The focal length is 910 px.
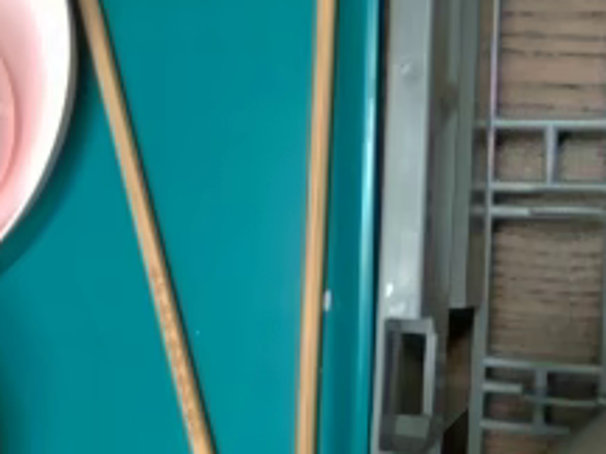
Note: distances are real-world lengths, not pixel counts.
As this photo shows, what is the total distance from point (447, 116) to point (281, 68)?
96mm

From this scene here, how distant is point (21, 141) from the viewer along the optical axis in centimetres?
32.0

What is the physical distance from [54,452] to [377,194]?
15.7cm

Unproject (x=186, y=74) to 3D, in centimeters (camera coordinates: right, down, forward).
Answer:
(-4.2, -5.4, 32.2)

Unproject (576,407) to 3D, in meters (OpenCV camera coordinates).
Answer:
(0.077, 0.052, 0.269)

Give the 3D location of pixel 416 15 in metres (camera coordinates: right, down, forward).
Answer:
(0.024, -0.046, 0.201)

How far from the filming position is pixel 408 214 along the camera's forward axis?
0.20 m

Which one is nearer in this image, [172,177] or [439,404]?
[439,404]

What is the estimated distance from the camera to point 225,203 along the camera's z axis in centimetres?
31.6

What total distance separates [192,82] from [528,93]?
11.3cm

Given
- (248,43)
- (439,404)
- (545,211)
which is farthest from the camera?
(248,43)

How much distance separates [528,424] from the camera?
0.906 feet

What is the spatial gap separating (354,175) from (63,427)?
0.470 feet

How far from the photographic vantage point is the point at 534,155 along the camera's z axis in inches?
11.33

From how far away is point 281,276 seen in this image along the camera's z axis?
31.0cm

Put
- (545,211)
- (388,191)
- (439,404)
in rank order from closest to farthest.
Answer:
(388,191)
(439,404)
(545,211)

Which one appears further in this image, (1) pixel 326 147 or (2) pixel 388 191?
(1) pixel 326 147

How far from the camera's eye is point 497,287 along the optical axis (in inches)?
11.47

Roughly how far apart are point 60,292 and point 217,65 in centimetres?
10.2

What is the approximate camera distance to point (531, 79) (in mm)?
291

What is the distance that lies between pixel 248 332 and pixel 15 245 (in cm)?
9.9

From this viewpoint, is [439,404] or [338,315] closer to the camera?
[439,404]

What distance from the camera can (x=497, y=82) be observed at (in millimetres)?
293
